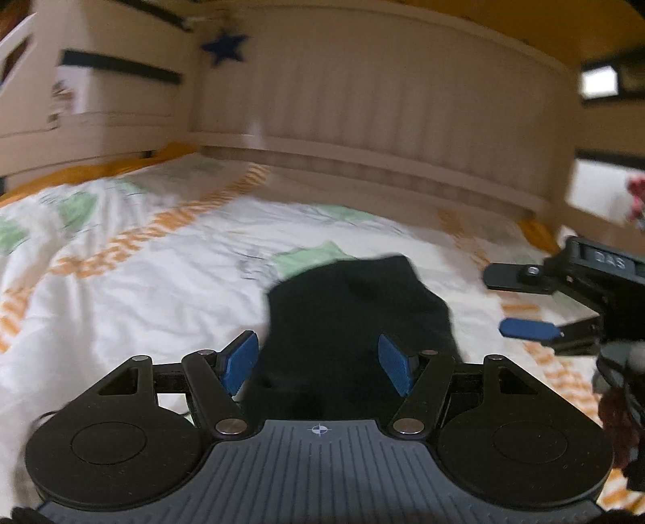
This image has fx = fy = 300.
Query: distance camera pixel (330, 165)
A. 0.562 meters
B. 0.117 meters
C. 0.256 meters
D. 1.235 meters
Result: D
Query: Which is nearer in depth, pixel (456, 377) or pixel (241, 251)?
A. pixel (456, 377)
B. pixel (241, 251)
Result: A
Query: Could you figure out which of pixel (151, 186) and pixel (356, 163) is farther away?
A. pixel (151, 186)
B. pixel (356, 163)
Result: B
